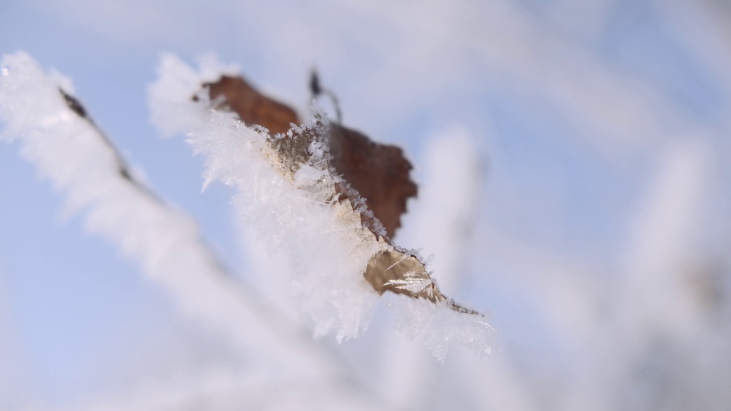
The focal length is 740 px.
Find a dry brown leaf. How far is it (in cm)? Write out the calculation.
Pixel: (359, 174)
Edges: (225, 76), (475, 313)
Apparent size = sqrt((475 - 225)**2 + (313 - 76)**2) = 344 px
Actual size ~ 3.4 cm
Depth = focal length * actual size / apparent size = 740 * 3.4 / 344 = 7.3 cm
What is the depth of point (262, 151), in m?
0.06
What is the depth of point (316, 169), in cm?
6.0
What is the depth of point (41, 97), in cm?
7.3
